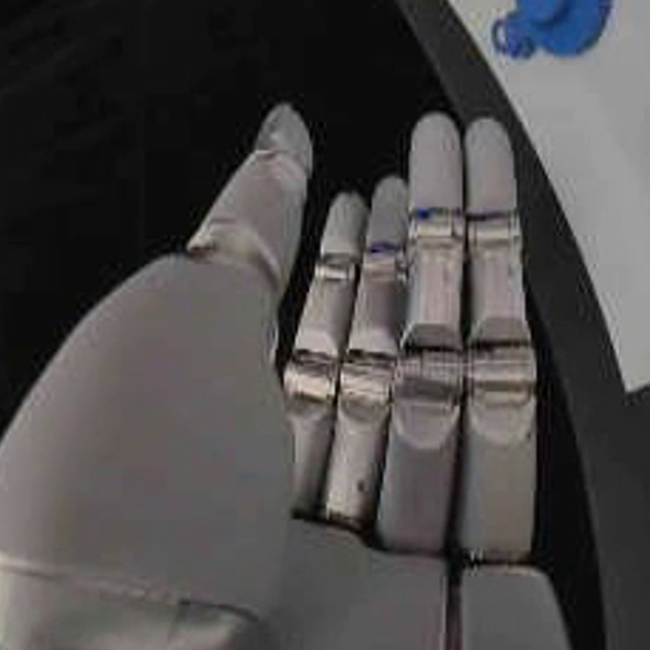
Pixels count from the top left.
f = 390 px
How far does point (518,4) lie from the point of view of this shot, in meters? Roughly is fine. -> approximately 0.15 meters
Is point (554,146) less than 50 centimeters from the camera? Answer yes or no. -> yes
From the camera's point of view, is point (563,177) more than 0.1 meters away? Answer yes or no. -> yes
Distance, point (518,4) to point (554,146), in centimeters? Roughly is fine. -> approximately 6 centimeters
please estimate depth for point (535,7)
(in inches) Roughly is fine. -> approximately 6 inches
